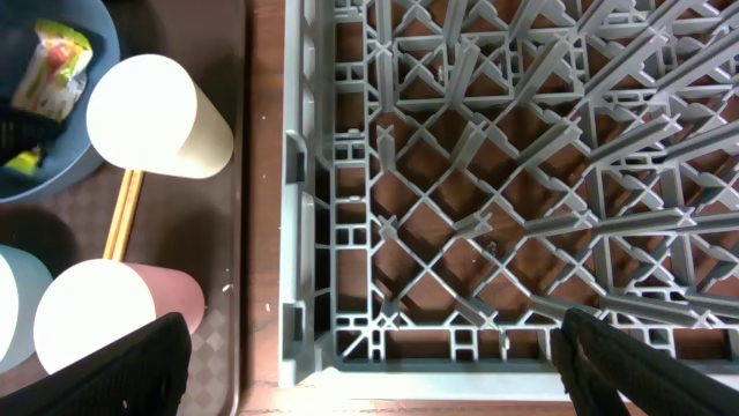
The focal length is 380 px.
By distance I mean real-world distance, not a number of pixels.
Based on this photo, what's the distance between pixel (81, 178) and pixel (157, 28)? 6.0 inches.
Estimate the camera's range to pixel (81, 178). 12.3 inches.
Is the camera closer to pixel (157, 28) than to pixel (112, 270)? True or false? False.
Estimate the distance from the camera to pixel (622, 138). 9.5 inches.
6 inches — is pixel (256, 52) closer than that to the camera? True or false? False.
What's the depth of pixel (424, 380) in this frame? 10.1 inches.
